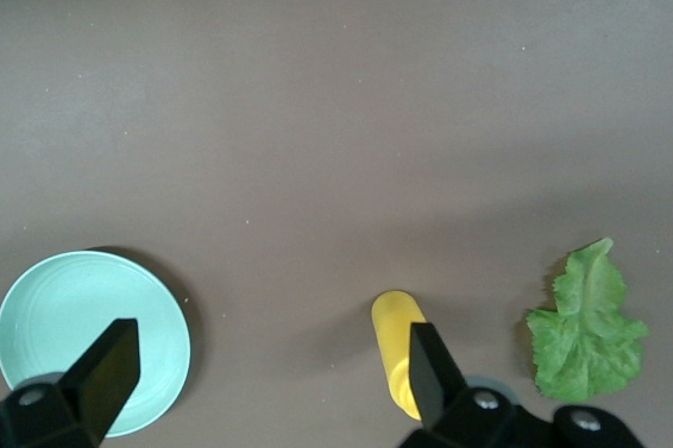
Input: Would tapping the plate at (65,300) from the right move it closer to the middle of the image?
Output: no
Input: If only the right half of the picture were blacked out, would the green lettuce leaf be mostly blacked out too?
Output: yes
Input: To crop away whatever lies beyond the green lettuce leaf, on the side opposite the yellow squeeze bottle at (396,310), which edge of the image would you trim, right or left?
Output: right
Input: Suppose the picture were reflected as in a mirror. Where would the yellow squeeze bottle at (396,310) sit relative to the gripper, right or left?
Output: left
